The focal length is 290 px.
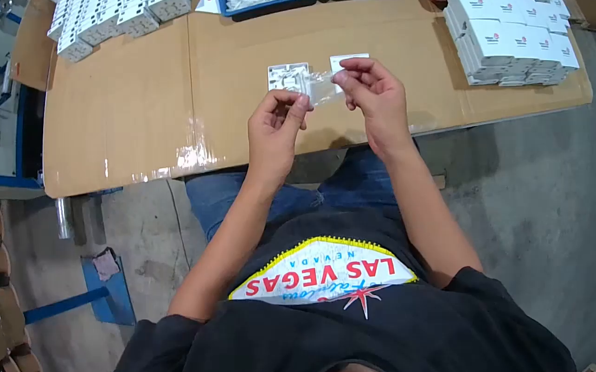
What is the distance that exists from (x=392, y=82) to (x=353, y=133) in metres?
0.204

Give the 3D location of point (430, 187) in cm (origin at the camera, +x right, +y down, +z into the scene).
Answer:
(18.0, 0.5, 35.7)

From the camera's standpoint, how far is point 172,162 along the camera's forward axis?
59.1 cm

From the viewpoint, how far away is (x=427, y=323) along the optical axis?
223 mm

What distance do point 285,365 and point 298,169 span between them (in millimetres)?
1126

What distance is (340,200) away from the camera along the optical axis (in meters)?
0.486

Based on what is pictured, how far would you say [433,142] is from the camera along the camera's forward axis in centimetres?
117.8

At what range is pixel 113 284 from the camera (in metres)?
1.369

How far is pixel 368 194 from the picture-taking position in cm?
48.8

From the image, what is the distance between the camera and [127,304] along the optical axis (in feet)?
4.555

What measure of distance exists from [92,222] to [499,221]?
2318 mm

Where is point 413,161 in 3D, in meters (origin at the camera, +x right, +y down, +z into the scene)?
(0.150, -0.030, 0.348)

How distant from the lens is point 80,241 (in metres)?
1.390

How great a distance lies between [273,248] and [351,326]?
0.641ft

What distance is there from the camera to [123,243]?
137.1cm

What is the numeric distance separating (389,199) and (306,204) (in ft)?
0.472

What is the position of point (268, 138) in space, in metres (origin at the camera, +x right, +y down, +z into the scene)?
(-0.038, -0.061, 0.363)

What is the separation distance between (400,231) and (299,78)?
1.168ft
